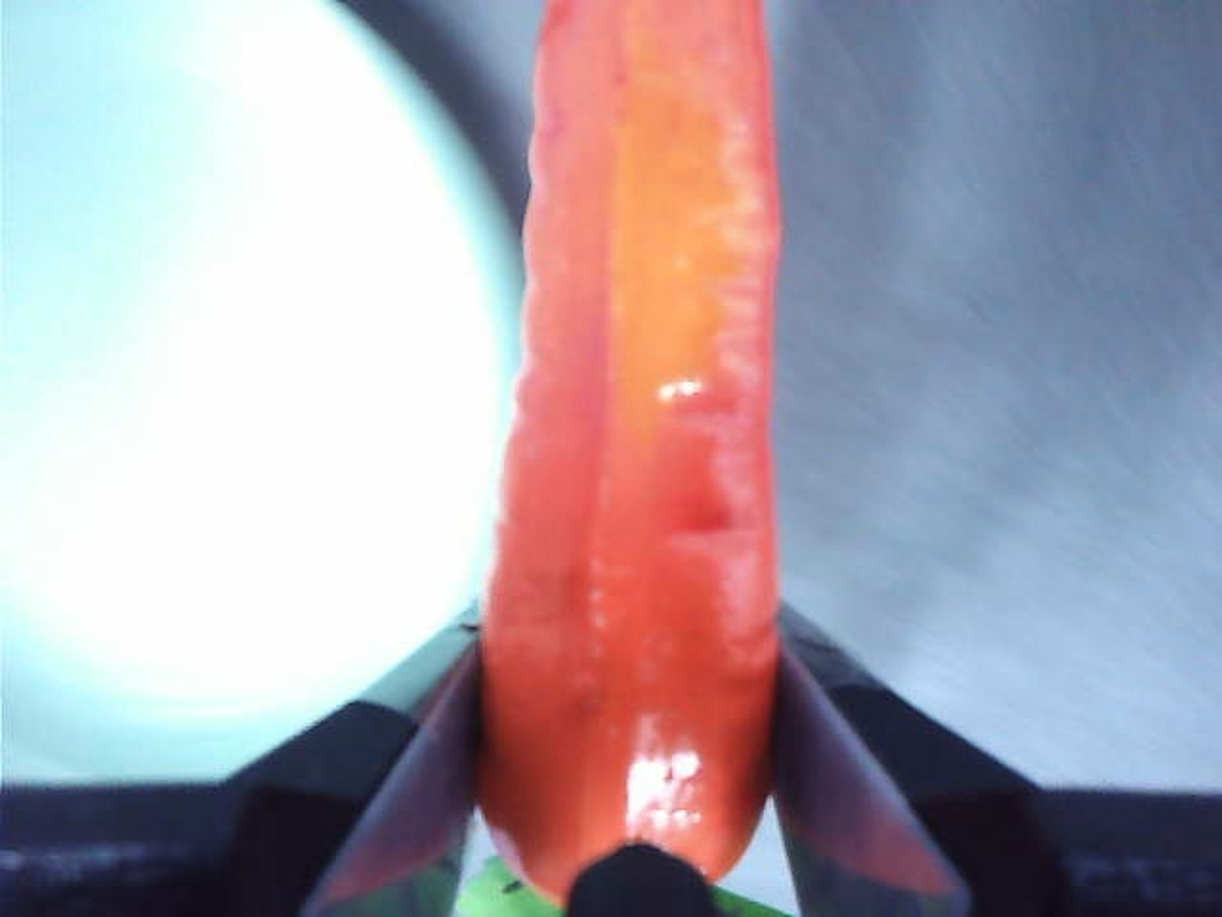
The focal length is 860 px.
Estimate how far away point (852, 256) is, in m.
0.196
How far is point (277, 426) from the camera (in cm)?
20.3
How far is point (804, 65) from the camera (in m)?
0.190
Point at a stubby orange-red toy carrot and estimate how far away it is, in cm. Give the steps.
Location: (631, 606)
Edge pixels: (509, 445), (769, 451)
Size in pixels = sqrt((769 - 509)**2 + (451 - 445)**2) = 260 px
Real size ~ 3.2 cm
Distance from the camera = focal length * real size / size in pixels = 860 * 3.2 / 260 = 10.6 cm
